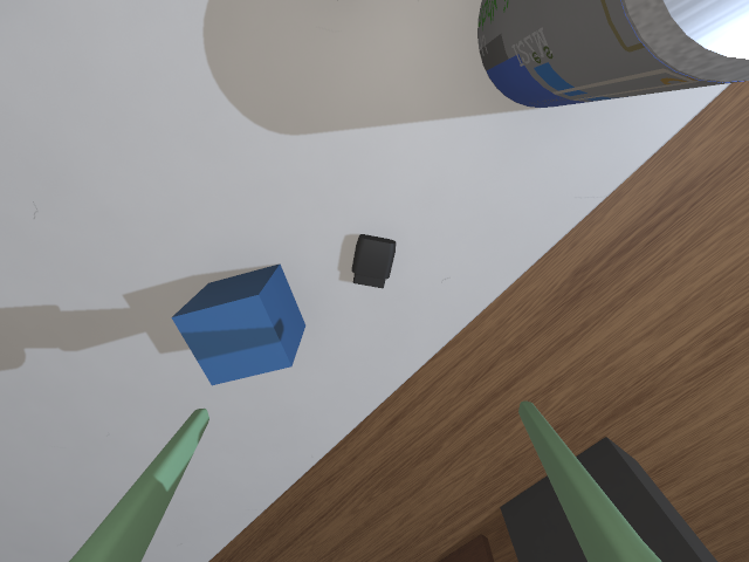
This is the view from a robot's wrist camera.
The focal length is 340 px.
the plug offset from the gripper tips along pointing direction: 10.5 centimeters
required lateral move for the block: left
fingertip-to-pixel (301,189) distance: 13.3 centimeters
axial distance tip to the block: 7.1 centimeters
